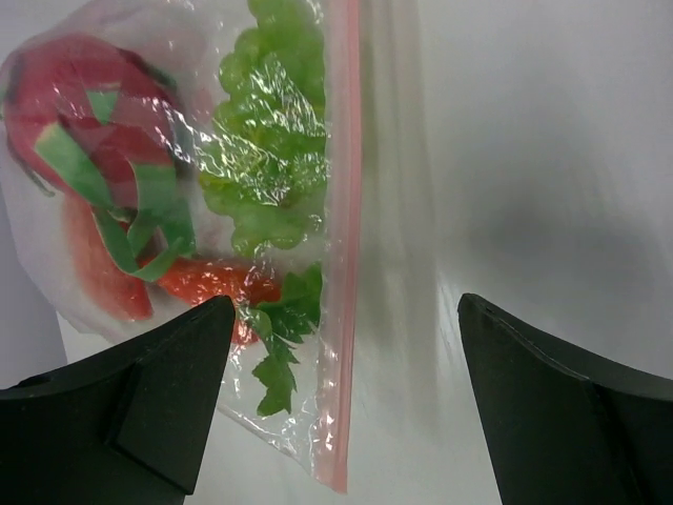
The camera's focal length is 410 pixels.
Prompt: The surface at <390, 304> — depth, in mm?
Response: Around 195 millimetres.

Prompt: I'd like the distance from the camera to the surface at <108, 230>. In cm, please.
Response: Around 24.8 centimetres.

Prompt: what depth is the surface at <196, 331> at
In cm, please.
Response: Around 11.4 centimetres.

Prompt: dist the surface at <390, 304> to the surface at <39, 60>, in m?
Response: Around 0.233 metres.

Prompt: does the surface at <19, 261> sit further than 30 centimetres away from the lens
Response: Yes.

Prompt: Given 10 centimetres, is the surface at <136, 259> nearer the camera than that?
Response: No.

